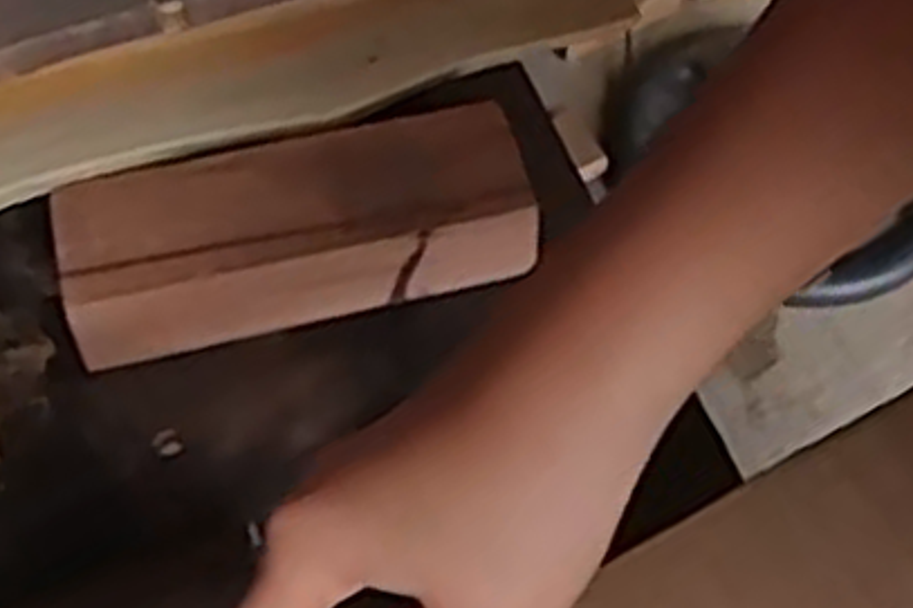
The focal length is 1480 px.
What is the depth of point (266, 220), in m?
0.567
